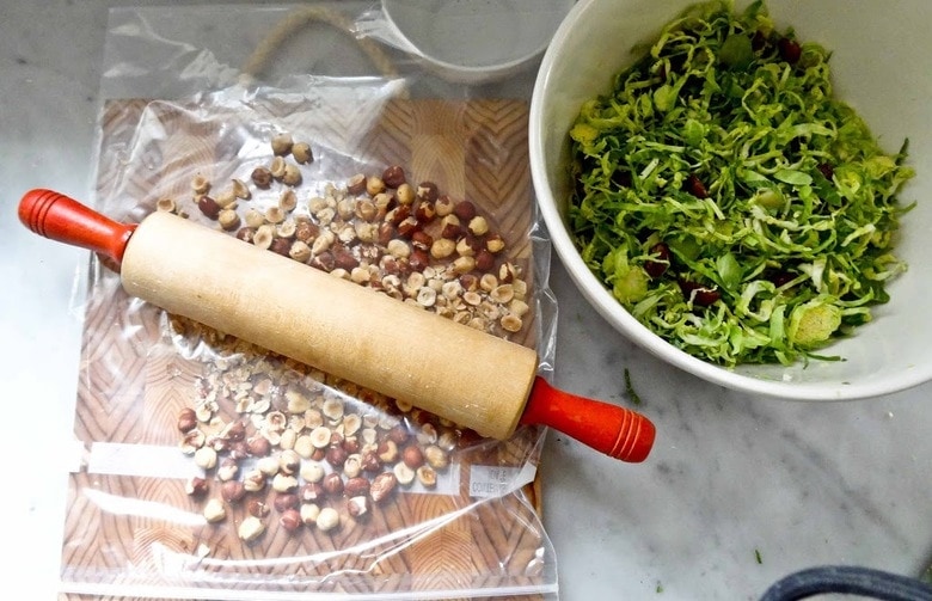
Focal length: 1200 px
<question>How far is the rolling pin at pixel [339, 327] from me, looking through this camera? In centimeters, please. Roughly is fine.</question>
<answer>72</answer>
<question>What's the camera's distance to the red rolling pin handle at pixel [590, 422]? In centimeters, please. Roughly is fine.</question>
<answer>72</answer>
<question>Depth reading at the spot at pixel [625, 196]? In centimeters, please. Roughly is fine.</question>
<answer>73</answer>
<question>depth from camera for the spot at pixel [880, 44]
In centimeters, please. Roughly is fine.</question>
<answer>74</answer>
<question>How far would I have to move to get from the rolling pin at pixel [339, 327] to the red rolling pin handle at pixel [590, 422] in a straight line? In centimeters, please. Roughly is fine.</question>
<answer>16</answer>
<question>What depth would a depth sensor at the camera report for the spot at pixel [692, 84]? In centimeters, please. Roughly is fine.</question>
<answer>76</answer>
